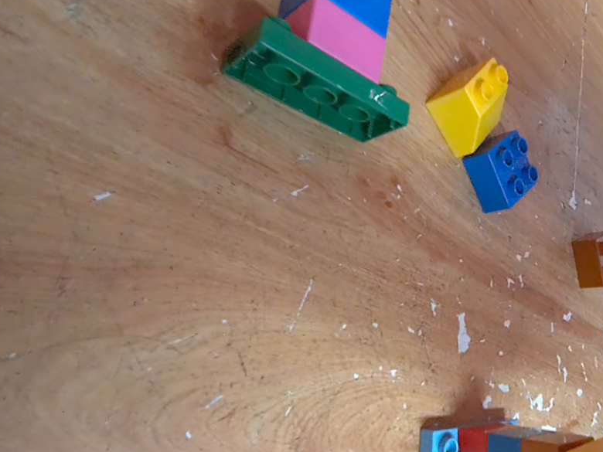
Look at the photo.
Q: Which is at less depth: point 507,266 or point 413,440? Tell me briefly.
A: The nearer one is point 413,440.
Q: camera to point 227,416 distance pls
[inches] Tell me briefly.
A: Around 7.8 in.
Q: Could you estimate how far point 581,307 is from the camera (inches)? Tell me briefly.
A: About 12.5 in.
Q: what is distance of point 426,43 to the camera
[inches] Tell me briefly.
A: I'd estimate 10.7 in.
Q: What distance separates point 591,317 from the camera (inches)? Tell me briefly.
A: Around 12.7 in.
Q: What is the depth value of point 239,442 (inches)? Tell me briefly.
A: It's 7.9 in away.
